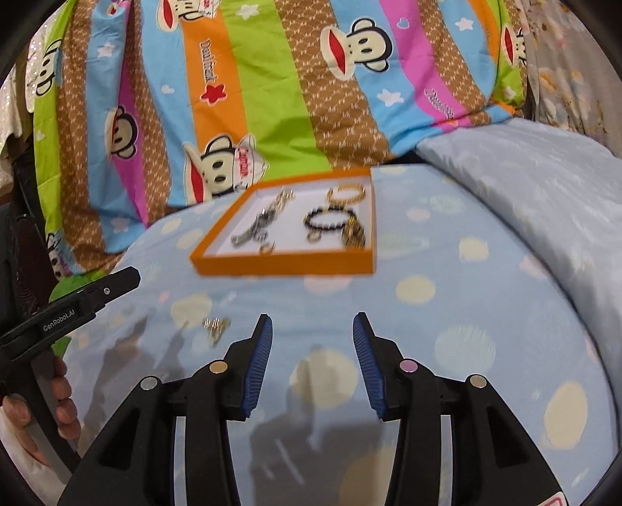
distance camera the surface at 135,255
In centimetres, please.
About 37.8 centimetres
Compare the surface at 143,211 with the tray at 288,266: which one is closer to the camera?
The tray at 288,266
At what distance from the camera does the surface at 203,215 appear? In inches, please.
About 16.6 inches
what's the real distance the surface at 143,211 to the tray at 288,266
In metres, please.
About 0.584 metres
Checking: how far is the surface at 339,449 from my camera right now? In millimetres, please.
About 113 millimetres
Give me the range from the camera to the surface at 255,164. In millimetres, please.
About 514 millimetres
